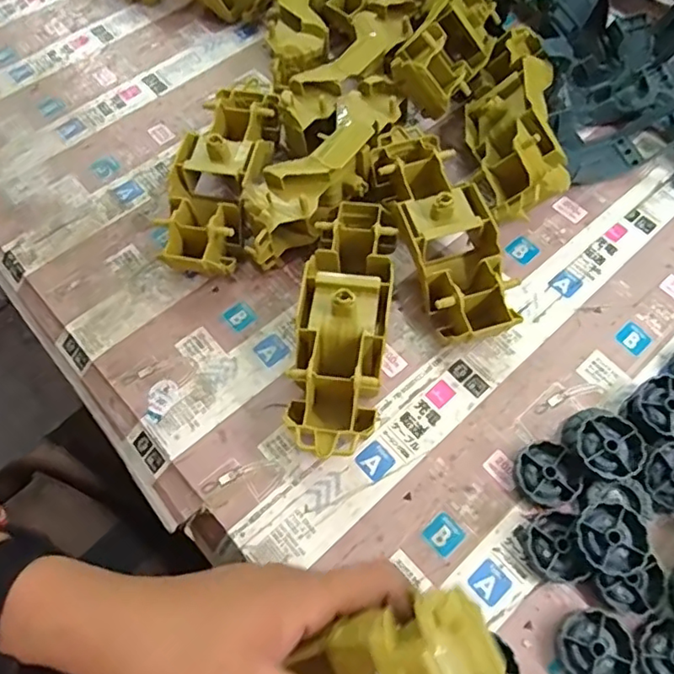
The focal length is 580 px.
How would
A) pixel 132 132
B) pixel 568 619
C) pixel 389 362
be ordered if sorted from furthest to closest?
pixel 132 132 > pixel 389 362 > pixel 568 619

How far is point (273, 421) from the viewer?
0.378 m

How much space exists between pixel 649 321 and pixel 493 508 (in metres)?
0.178

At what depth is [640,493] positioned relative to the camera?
34.5cm

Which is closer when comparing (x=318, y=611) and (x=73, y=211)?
(x=318, y=611)

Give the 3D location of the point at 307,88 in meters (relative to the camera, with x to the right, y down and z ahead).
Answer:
(-0.023, -0.195, 0.455)

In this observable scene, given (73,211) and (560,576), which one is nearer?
(560,576)

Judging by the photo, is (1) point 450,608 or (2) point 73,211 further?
(2) point 73,211

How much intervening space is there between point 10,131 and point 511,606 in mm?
551

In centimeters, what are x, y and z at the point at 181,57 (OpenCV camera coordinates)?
(-14.7, -26.4, 54.6)

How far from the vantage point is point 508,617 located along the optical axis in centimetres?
32.9

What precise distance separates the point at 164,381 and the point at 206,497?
0.282ft

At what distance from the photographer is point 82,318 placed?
420 mm

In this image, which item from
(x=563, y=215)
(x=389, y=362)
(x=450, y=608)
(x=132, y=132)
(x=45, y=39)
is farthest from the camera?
(x=45, y=39)

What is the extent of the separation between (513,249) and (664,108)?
0.547ft

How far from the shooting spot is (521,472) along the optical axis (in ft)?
1.165

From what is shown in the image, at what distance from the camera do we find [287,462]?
1.200 ft

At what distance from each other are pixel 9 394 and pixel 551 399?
119.2 cm

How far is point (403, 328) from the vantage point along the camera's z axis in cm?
40.5

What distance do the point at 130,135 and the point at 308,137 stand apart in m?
0.172

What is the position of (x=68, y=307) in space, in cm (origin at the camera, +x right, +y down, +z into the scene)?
(-19.8, -2.1, 42.6)

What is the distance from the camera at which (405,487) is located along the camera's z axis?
359 millimetres

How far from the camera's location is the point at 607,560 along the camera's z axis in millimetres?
322
